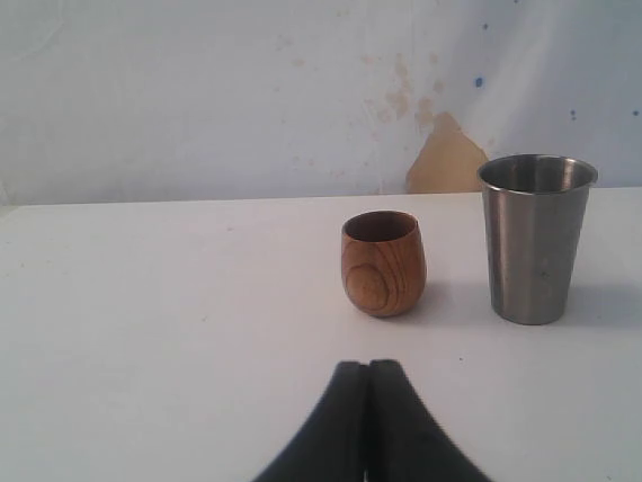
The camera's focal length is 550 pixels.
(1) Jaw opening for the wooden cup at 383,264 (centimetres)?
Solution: 7.0cm.
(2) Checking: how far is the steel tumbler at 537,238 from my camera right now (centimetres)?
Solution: 40.7cm.
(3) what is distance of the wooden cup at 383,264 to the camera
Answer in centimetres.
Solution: 44.3cm.
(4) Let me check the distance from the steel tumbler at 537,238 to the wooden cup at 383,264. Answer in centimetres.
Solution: 11.9cm.
